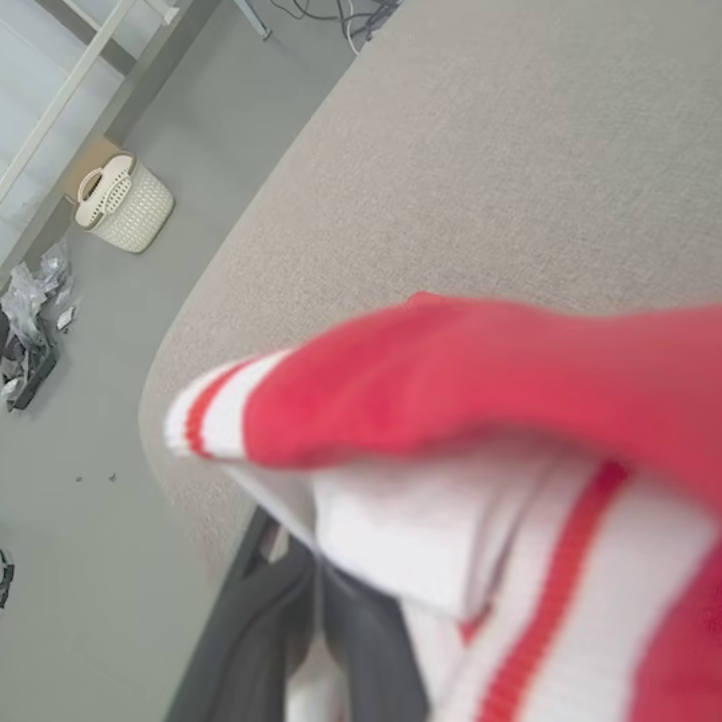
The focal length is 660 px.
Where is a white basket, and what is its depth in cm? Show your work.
Location: (124, 202)
Endpoints: (99, 237), (145, 168)
Size in the image = √((145 - 99)² + (237 - 168)²) = 83 px
Real size ≈ 18.9 cm
Depth = focal length · real size / size in the image = 660 · 18.9 / 83 = 150.3 cm
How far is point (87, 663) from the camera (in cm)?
102.1
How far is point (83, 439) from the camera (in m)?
1.35
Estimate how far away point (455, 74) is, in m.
0.45
